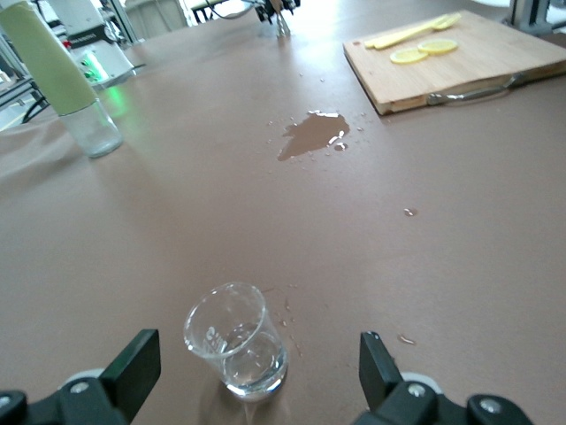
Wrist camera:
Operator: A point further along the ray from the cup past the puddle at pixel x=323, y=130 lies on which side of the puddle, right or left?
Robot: right
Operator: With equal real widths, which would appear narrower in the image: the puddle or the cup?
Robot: the puddle
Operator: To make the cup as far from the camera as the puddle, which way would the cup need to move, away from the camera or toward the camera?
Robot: away from the camera
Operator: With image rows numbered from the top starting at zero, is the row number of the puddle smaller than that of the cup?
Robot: yes
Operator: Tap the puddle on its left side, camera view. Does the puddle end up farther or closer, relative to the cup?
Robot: farther
